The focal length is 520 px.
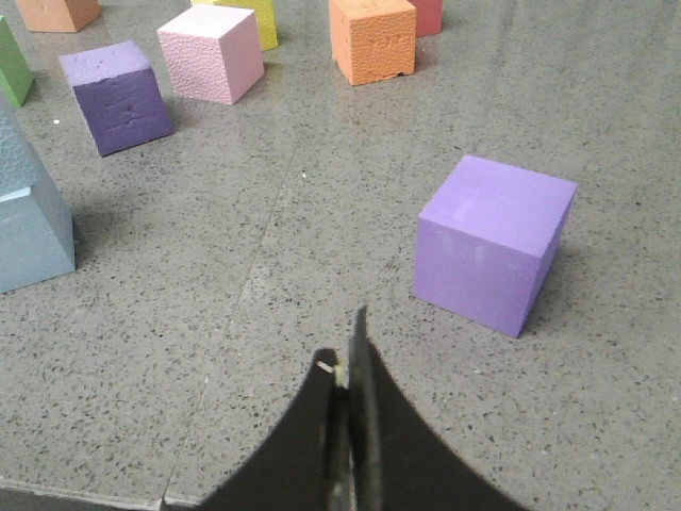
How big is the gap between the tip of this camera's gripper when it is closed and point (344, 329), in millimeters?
164

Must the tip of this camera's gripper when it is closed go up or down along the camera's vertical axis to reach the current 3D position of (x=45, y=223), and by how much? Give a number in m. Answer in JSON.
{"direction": "up", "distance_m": 0.043}

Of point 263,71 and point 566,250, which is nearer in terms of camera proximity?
point 566,250

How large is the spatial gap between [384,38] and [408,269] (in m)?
0.241

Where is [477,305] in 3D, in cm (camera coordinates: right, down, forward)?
(7.2, 3.2, 26.8)

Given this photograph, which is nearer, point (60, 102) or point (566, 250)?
point (566, 250)

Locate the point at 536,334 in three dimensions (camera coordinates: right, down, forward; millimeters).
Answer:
(103, 47, 271)

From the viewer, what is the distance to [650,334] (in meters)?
0.267

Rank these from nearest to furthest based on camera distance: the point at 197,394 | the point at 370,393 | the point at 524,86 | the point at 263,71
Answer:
1. the point at 370,393
2. the point at 197,394
3. the point at 524,86
4. the point at 263,71

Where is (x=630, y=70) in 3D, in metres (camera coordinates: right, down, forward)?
(0.259, -0.152, 0.468)

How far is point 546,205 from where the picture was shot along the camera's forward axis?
252 mm

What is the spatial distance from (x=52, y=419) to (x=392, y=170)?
0.842ft

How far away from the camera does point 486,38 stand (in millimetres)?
531

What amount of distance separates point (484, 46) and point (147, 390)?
44.2 centimetres

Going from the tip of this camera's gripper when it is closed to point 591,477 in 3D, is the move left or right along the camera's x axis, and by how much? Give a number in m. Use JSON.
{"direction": "right", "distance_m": 0.102}

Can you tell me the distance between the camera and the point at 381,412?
0.277ft

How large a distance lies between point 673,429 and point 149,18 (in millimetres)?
640

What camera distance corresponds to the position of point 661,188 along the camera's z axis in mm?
349

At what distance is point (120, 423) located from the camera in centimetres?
24.8

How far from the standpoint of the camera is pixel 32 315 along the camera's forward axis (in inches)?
11.82

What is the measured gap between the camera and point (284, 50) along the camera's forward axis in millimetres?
537

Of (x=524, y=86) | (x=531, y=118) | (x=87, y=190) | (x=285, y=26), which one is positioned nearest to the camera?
(x=87, y=190)

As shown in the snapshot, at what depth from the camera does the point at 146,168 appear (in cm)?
39.8

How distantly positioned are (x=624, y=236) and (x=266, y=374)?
0.227 metres

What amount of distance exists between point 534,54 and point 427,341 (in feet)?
1.157

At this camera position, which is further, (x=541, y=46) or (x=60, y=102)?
(x=541, y=46)

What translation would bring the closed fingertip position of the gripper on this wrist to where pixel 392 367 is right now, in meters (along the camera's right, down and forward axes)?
(0.024, 0.030, 0.145)
